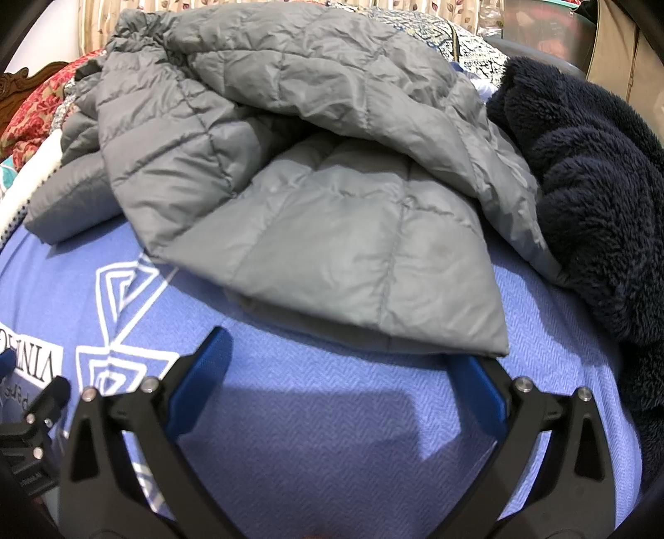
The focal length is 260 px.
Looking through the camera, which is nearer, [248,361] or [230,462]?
[230,462]

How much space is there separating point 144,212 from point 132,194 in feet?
0.052

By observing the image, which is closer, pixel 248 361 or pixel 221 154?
pixel 248 361

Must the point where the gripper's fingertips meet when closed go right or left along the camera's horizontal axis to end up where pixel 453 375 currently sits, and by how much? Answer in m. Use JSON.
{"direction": "right", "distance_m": 0.050}

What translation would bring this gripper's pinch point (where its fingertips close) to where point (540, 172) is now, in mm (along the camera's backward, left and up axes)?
(-7, -153, 105)

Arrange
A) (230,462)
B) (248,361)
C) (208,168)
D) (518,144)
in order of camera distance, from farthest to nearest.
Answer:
(518,144) > (208,168) > (248,361) > (230,462)

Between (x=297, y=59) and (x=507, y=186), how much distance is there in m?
0.127

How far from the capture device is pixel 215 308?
0.373 feet

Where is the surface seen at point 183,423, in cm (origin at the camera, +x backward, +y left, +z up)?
(-6.0, 4.9, -5.2)

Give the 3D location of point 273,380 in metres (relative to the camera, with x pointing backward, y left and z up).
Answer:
(-0.094, 0.025, -0.048)

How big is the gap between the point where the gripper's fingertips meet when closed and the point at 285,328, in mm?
33

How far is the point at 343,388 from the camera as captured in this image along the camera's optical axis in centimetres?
9.4

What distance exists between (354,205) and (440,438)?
4.04 inches

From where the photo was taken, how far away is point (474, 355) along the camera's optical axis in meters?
0.083

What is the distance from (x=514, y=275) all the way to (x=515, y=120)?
13.2 centimetres

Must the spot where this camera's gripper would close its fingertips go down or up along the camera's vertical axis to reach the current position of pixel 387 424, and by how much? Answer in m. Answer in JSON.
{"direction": "down", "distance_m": 0.027}

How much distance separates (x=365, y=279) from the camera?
0.083 m

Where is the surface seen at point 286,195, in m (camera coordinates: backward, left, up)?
(-0.114, 0.023, 0.032)

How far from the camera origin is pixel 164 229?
0.108 metres

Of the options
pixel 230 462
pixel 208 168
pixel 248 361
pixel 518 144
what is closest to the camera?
pixel 230 462

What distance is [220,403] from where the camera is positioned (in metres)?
0.086

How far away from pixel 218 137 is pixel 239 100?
0.028 m

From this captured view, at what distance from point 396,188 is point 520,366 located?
10.6 cm

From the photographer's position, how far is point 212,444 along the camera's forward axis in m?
0.074

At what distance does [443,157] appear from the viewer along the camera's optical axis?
0.326 ft

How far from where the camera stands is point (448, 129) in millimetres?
101

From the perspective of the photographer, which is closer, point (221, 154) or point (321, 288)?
point (321, 288)
